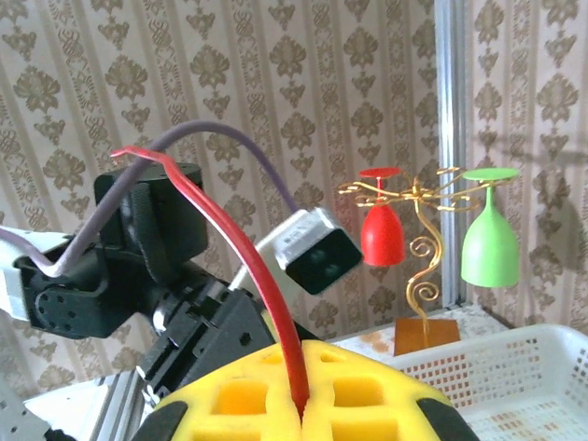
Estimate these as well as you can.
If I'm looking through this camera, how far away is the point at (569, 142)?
52.4 cm

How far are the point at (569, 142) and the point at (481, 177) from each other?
14.4 cm

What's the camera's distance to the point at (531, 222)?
62.3 cm

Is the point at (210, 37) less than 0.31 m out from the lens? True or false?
False

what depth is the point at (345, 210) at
76.5 cm

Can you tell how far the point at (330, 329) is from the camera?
83.7 cm

